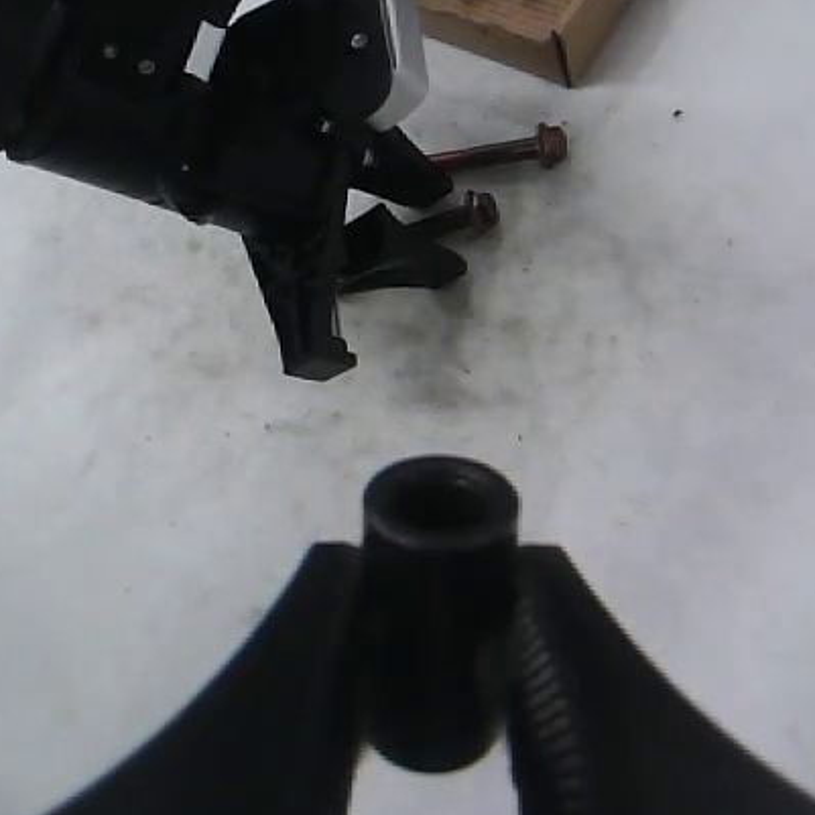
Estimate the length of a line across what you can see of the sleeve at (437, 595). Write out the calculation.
Real span ≈ 3.6 cm
Edges: (430, 773), (444, 456)
Span in the image = √((444 − 430)² + (773 − 456)²) = 317 px
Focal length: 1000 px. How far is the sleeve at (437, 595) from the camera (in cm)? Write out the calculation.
Depth = focal length × real span / span in the image = 1000 × 3.6 / 317 = 11.4 cm
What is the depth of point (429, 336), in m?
0.439
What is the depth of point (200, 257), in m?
0.497
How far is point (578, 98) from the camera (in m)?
0.456
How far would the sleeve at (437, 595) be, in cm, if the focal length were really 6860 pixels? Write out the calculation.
Depth = focal length × real span / span in the image = 6860 × 3.6 / 317 = 77.9 cm
